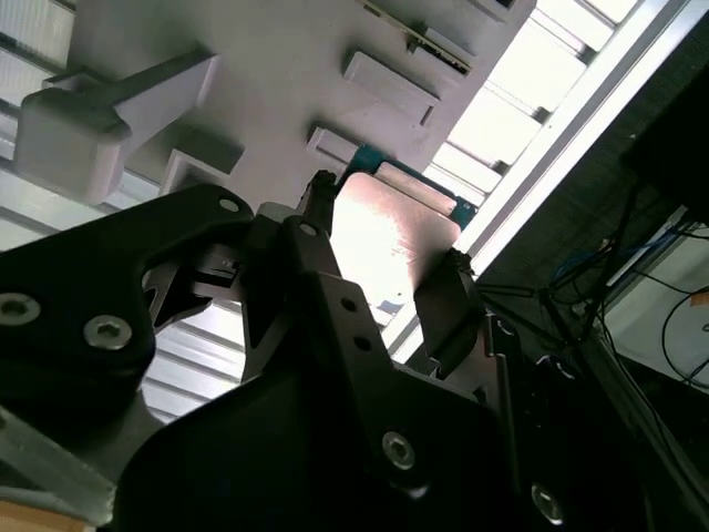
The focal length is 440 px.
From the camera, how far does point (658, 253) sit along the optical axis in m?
1.138

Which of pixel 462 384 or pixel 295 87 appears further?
pixel 295 87

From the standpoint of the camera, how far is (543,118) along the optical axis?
0.901 ft

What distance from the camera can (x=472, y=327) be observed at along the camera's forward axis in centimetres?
12.3

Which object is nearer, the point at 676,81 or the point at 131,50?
the point at 131,50

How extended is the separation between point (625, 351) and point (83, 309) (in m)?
1.564

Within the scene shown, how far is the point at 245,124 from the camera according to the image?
0.888 ft

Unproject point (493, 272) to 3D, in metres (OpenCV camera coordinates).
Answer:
(0.428, 0.025, 1.335)

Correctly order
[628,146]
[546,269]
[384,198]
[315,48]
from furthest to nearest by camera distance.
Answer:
[546,269] > [628,146] > [315,48] > [384,198]

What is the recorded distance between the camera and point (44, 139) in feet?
0.444

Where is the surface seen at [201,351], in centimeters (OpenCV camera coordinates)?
(-13.4, 7.8, 38.8)

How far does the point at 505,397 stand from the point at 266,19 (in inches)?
9.25

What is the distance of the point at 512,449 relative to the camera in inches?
2.89

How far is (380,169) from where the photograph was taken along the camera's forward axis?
133mm

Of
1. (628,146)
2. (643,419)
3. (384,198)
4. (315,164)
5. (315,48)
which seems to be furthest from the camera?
(628,146)

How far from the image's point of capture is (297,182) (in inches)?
11.48

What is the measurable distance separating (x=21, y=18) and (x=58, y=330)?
0.279m

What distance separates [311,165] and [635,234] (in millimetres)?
1260

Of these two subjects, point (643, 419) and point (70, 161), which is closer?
point (70, 161)

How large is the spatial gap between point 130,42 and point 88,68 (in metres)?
0.032

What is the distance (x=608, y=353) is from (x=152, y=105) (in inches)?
45.80

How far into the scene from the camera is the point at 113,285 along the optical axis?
0.232 ft

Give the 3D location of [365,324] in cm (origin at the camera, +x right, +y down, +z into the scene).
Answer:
(0.2, 1.1, 8.3)
